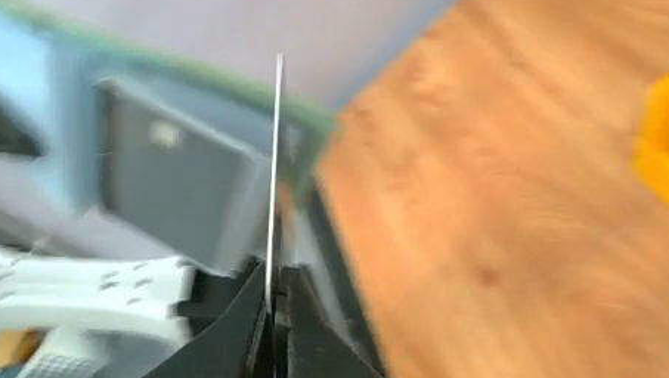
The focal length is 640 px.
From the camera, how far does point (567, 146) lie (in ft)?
1.69

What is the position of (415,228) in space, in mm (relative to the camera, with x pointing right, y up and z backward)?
(74, -36, -589)

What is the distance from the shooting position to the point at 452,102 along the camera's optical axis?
2.099 ft

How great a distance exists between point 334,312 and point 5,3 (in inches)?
18.50

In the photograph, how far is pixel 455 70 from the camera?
659mm

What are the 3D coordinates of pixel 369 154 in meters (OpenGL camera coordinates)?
(0.037, 0.037, -0.692)

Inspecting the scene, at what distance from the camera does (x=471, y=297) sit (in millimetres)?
506

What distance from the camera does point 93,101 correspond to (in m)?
0.21

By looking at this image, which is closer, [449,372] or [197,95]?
[197,95]

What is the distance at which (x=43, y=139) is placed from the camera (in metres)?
0.23

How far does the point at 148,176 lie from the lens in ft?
0.73

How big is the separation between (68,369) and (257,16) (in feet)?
1.76

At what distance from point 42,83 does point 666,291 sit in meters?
0.38

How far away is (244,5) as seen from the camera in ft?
2.36

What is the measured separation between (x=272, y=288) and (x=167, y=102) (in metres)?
0.10

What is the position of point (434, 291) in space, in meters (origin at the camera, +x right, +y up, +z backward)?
(0.083, -0.086, -0.535)

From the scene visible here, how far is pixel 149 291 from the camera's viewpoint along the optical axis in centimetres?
51.3

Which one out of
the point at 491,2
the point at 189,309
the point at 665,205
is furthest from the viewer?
the point at 491,2

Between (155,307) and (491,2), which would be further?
(491,2)

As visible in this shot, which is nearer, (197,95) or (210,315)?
(197,95)

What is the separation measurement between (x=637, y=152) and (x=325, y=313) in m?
0.32

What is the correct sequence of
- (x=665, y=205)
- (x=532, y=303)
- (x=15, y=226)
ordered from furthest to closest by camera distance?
(x=15, y=226) > (x=532, y=303) > (x=665, y=205)

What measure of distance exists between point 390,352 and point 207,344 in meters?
0.46
